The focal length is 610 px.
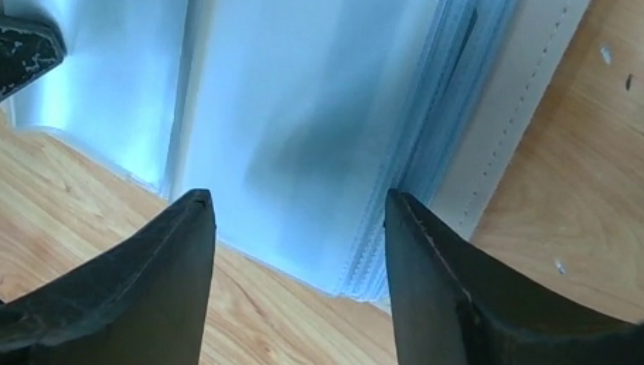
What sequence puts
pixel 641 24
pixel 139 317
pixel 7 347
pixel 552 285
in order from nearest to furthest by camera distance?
pixel 7 347, pixel 139 317, pixel 641 24, pixel 552 285

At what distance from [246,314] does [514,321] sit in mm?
141

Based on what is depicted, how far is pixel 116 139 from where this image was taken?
184 millimetres

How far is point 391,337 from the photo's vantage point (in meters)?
0.185

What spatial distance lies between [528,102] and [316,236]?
0.211 ft

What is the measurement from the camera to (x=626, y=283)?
15.0 cm

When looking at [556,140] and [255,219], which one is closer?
[556,140]

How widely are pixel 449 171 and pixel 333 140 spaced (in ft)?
0.097

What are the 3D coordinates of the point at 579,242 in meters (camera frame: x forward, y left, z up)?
(0.149, -0.062, -0.014)

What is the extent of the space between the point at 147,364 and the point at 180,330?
0.023 meters

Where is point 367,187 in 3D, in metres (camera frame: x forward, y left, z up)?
(0.153, -0.011, -0.001)

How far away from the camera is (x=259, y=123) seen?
0.156 meters

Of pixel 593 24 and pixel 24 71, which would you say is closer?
pixel 593 24

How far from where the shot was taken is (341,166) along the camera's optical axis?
15.3cm

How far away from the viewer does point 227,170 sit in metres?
0.167

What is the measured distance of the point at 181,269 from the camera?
0.111 meters

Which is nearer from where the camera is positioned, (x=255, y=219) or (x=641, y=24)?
(x=641, y=24)

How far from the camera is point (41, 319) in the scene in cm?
7.3

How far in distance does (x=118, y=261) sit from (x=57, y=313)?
0.88 inches

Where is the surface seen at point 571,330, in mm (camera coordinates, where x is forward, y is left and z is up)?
(70, -28, -16)

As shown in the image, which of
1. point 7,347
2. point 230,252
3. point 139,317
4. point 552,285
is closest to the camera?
point 7,347

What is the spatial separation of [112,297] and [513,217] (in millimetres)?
103

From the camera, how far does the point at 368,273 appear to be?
167mm
